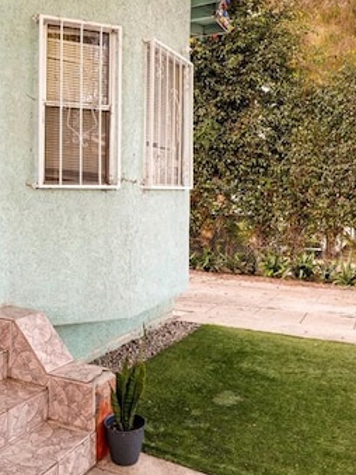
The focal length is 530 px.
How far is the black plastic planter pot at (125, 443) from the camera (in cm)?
396.4
